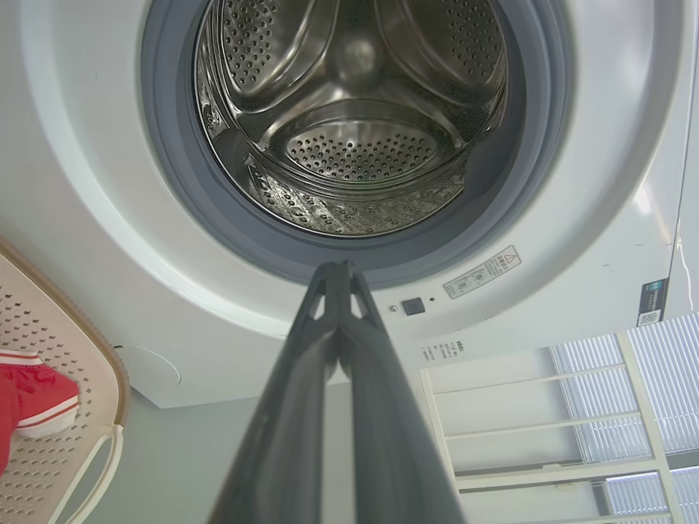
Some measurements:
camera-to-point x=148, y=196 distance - 34 cm
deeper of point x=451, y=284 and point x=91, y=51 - Point x=451, y=284
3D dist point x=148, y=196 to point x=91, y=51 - 13 cm
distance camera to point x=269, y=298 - 41 cm
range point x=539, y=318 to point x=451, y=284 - 10 cm
